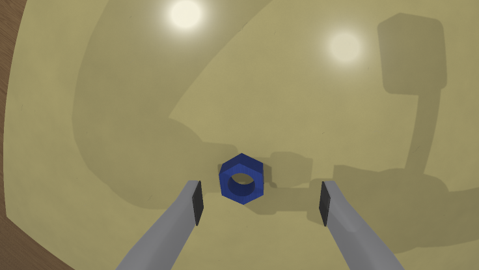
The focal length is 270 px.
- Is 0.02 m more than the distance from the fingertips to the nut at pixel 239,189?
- no
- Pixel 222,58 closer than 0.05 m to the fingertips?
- no
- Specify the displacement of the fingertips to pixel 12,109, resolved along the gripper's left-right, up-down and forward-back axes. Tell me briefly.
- That's 0.262 m to the left, 0.054 m up and 0.043 m forward.
